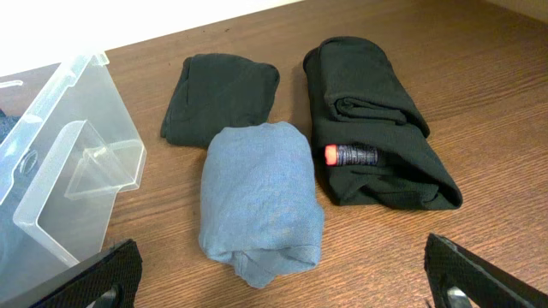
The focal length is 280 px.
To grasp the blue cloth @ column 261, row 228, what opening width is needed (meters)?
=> Roughly 0.089 meters.
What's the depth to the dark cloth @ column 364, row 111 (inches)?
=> Maybe 10.2 inches.
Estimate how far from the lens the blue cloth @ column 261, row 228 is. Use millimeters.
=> That's 183 millimeters.
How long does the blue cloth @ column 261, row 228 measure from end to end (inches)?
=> I'd put the blue cloth @ column 261, row 228 at 5.0 inches.
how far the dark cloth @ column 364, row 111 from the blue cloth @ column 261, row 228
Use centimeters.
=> Estimated: 15.0 centimeters.
